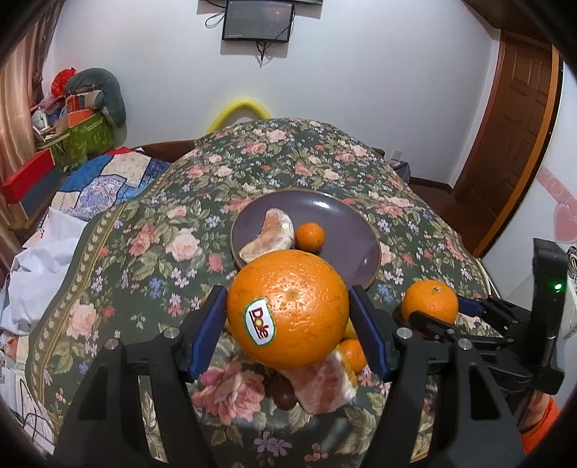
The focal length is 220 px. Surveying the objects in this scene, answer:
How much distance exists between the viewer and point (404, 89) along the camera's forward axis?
125.5cm

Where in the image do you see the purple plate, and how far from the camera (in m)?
(346, 223), 0.324 m

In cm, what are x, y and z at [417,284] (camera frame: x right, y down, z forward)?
(13.2, 5.4, 19.7)

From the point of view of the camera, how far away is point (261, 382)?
0.512ft

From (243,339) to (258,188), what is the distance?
35.6 cm

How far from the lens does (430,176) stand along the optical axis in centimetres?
188.3

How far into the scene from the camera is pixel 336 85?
4.060ft

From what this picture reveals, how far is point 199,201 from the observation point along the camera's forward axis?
0.321 m

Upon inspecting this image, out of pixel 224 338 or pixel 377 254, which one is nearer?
pixel 224 338

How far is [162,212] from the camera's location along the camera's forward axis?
11.70 inches

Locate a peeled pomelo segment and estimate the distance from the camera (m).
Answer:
(268, 232), 0.278 m

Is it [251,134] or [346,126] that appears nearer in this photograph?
[251,134]

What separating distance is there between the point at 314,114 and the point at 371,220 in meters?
1.314

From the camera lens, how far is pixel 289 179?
1.551 feet

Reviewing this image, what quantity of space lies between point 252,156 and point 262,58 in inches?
40.70

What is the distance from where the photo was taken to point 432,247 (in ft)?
1.112

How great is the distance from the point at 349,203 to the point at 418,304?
9.49 inches

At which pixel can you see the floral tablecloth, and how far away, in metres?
(151, 230), 0.264 metres

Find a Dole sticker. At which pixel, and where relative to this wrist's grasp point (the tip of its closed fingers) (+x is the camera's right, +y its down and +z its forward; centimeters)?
(259, 322), offset (-1.3, 0.5, -3.9)

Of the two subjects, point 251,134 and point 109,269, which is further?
point 251,134

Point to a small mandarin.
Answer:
(309, 236)

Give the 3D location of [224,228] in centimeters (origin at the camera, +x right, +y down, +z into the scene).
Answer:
(-8.8, -0.6, 29.2)
